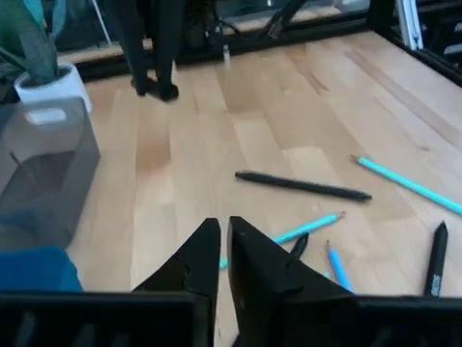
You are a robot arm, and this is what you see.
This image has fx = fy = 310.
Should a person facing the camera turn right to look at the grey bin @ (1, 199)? yes
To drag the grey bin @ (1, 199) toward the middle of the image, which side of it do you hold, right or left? right
